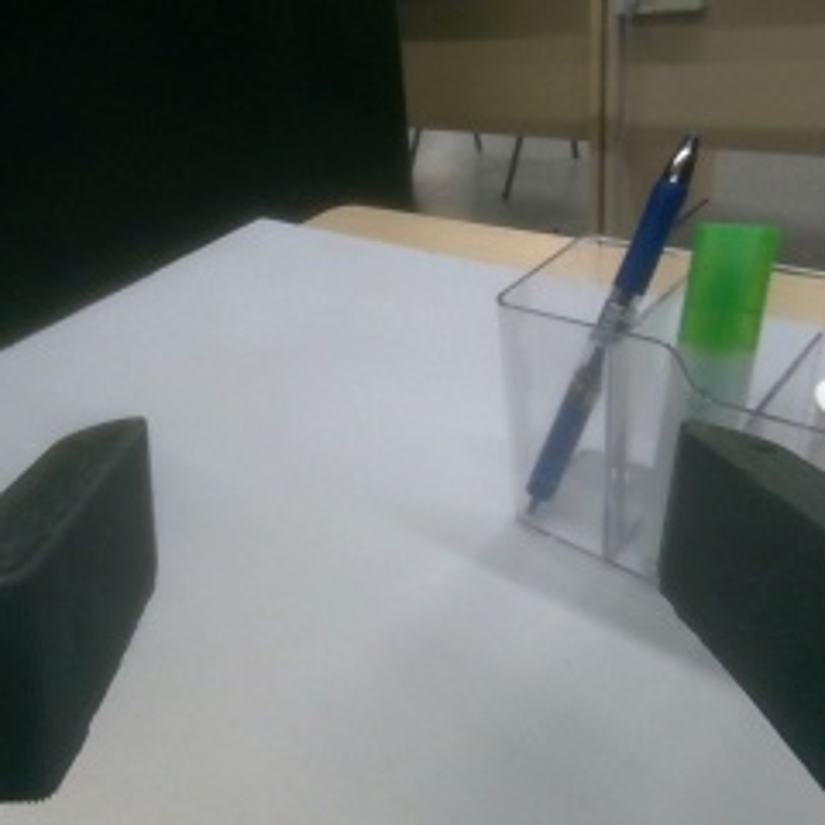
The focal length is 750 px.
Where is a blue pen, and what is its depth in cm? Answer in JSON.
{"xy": [568, 431], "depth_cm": 25.8}
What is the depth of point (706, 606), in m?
0.090
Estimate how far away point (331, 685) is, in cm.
26.0
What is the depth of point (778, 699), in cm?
7.8
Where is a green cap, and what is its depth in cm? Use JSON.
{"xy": [737, 249], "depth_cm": 23.0}
